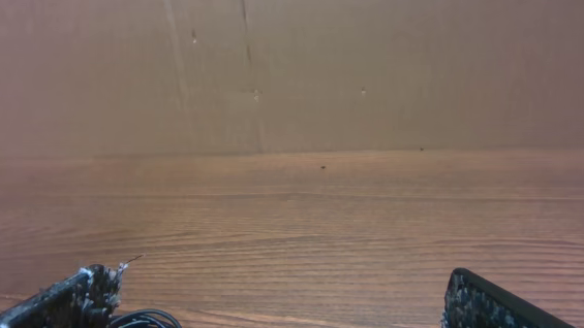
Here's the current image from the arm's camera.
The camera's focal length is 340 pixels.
At what distance from the camera does the spot at (571, 58) appear?
(A) 0.513 m (B) 0.240 m (C) 1.096 m
-> A
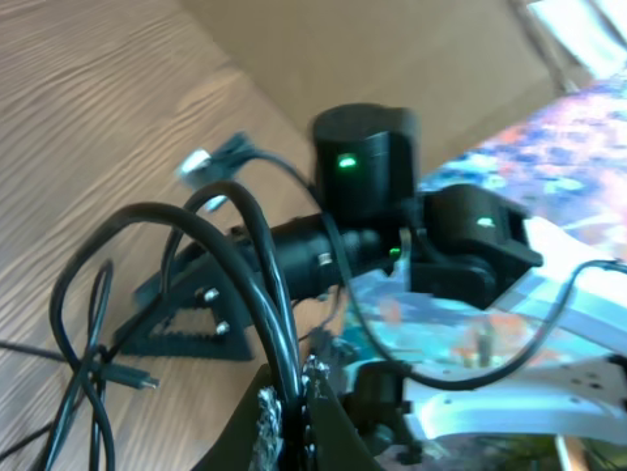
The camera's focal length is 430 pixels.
At what distance from the camera does the spot at (325, 58) appear?
(A) 1.289 m (B) 0.783 m (C) 0.476 m (D) 0.289 m
-> B
